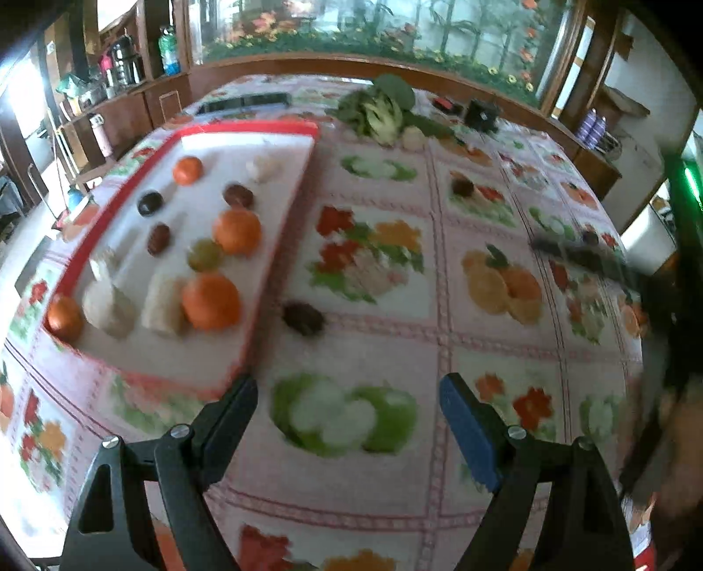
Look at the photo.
3D distance between the point at (269, 226) and the desk at pixel (440, 316): 15.0 centimetres.
range the point at (418, 398) to the point at (357, 97): 37.4 centimetres.
farthest of the point at (357, 97) and the desk at pixel (440, 316): The point at (357, 97).
camera range to the point at (269, 226): 20.8 centimetres.
